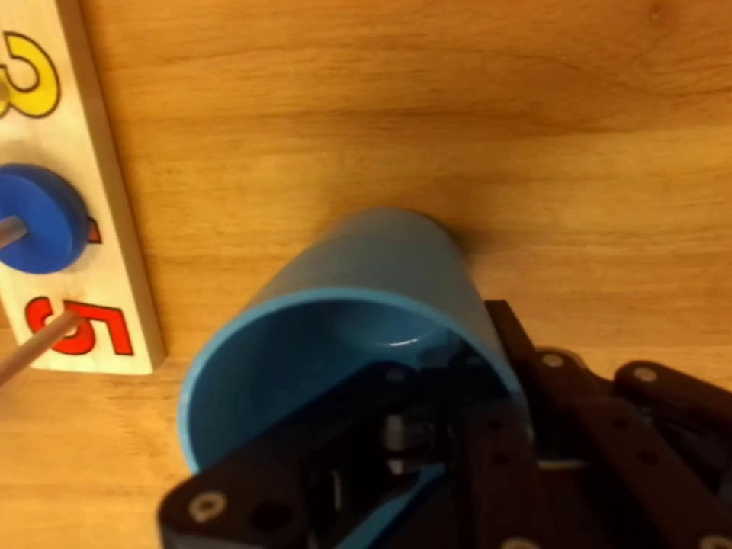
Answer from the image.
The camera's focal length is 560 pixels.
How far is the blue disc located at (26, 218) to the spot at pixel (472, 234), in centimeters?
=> 14.9
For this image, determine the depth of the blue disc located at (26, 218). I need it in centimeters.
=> 18.9
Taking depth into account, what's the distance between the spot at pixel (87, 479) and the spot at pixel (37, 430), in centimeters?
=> 3.4
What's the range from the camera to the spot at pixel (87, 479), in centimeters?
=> 28.1
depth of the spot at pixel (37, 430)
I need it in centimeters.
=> 27.0
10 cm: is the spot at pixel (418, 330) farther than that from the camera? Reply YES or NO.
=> YES
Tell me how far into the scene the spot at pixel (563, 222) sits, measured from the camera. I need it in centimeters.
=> 18.4
